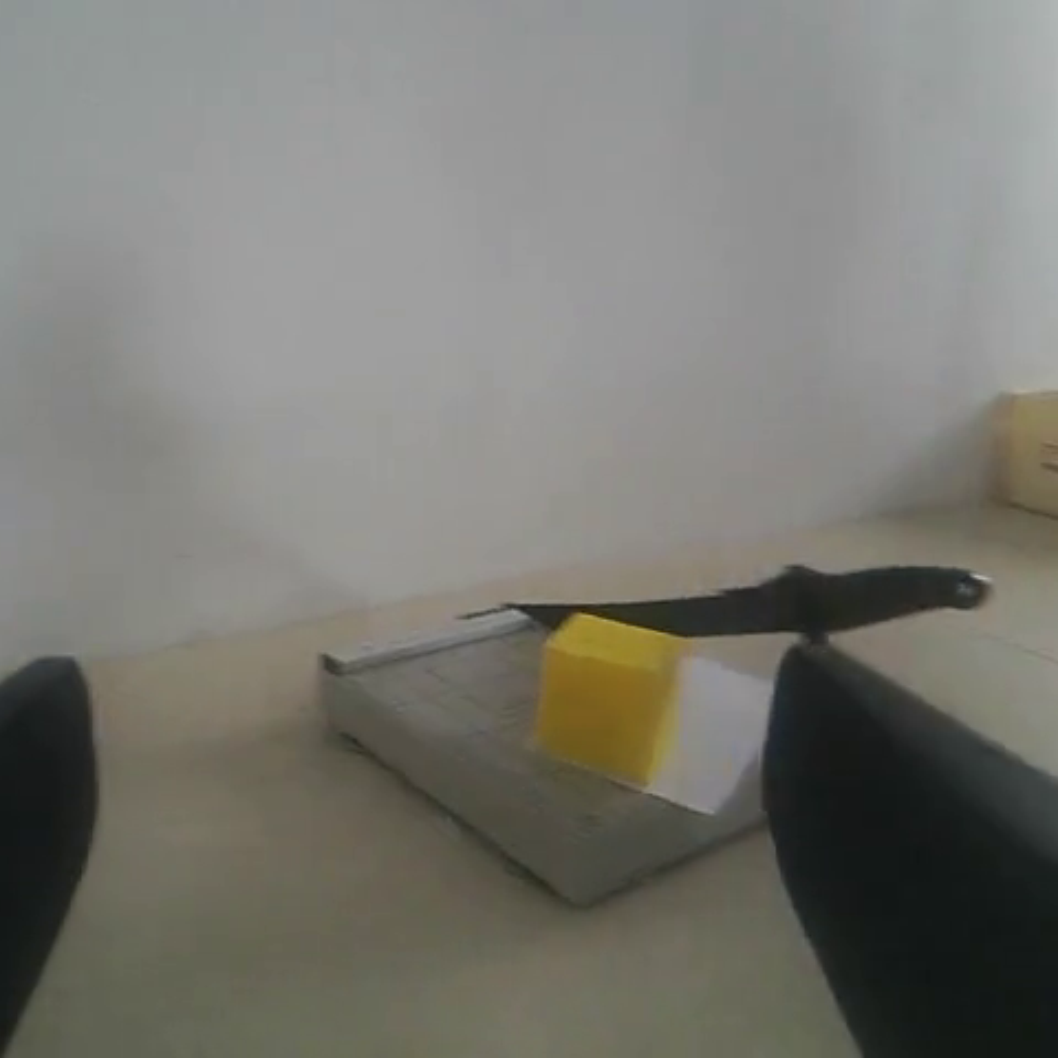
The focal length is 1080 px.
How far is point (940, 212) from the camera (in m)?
1.153
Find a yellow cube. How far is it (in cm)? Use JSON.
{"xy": [609, 688], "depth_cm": 55.0}
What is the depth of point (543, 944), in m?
0.481
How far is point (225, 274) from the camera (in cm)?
72.0
